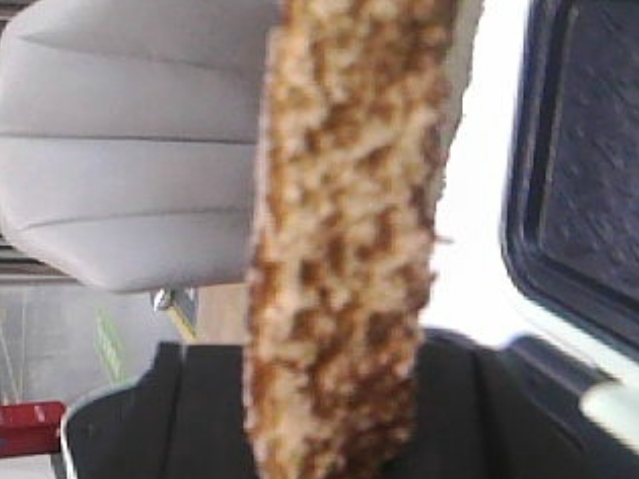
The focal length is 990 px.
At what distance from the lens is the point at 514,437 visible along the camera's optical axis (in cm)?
9.2

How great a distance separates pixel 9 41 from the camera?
151.9cm

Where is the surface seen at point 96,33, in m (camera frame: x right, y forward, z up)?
(-0.331, 1.464, 0.306)

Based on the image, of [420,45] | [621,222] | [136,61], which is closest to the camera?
[420,45]

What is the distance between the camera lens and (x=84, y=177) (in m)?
1.521

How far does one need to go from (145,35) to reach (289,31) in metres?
1.449

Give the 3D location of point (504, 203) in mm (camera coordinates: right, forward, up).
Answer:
(77, 417, 15)

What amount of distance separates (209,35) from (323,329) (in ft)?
4.792

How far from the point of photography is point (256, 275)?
0.285 feet

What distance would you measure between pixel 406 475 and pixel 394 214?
26 mm

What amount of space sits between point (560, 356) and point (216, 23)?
119.8 cm

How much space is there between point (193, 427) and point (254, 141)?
4.991 ft

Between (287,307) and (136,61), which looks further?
(136,61)

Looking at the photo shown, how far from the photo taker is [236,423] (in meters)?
0.098

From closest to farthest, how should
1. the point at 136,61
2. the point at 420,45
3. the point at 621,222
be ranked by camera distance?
the point at 420,45
the point at 621,222
the point at 136,61

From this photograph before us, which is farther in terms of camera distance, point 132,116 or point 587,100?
point 132,116

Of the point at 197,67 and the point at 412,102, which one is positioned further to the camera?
the point at 197,67

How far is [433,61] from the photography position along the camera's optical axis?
7.8cm

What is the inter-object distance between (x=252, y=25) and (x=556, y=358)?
121.1cm

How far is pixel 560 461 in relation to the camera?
0.292 ft

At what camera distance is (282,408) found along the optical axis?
8.8 cm

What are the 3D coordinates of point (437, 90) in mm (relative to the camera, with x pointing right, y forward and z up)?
(9, 79, 12)

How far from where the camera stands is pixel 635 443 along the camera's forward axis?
314mm
